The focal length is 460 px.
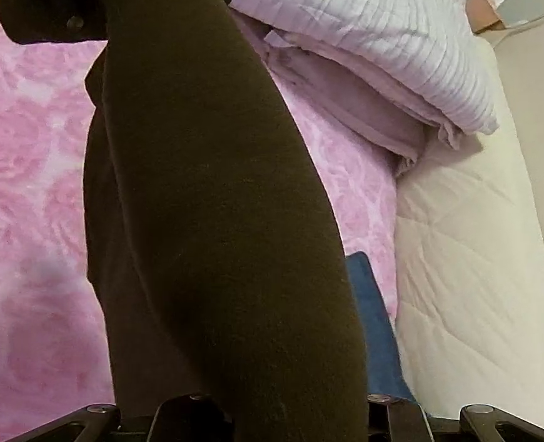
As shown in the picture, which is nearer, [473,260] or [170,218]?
[170,218]

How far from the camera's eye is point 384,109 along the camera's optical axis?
994mm

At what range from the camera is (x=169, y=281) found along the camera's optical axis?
8.8 cm

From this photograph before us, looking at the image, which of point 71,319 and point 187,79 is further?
point 71,319

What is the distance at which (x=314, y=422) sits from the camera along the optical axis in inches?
3.02

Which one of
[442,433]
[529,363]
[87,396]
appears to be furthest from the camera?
[529,363]

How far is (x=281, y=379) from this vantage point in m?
0.079

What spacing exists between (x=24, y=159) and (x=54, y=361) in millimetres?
230

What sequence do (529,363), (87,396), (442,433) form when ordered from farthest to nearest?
(529,363)
(87,396)
(442,433)

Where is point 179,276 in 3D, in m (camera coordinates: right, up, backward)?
(-0.018, -0.011, -0.087)

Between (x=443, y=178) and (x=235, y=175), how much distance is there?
3.194ft

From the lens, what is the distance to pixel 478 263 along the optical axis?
0.828m

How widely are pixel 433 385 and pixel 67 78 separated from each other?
2.574 ft

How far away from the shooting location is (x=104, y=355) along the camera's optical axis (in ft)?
1.468

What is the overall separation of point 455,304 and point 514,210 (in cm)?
26.3

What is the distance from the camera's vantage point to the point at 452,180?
37.73 inches

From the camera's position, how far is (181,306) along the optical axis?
86 mm

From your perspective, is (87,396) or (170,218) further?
(87,396)

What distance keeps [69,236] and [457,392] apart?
671mm

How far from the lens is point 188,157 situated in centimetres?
9.3

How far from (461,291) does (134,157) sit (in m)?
0.833

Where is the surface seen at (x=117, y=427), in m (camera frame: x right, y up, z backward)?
(-0.031, -0.040, -0.078)

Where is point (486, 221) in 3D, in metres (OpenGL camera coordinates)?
(0.453, 0.006, -0.872)
